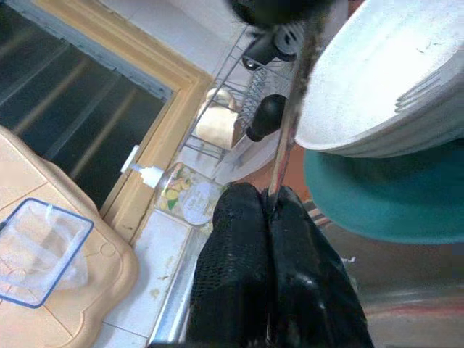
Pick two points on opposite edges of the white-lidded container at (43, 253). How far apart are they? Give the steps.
True size ≈ 13.3 cm
Edges: (37, 307), (49, 204)
Size in the image = sqrt((49 - 37)^2 + (307 - 204)^2) = 104 px
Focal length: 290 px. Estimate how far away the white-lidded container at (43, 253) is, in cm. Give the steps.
Depth = focal length * true size / size in the image = 290 * 13.3 / 104 = 37.1 cm
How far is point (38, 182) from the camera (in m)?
0.445
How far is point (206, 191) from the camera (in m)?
0.412
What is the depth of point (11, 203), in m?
0.417
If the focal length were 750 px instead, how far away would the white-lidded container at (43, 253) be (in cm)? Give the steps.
Depth = focal length * true size / size in the image = 750 * 13.3 / 104 = 95.9 cm
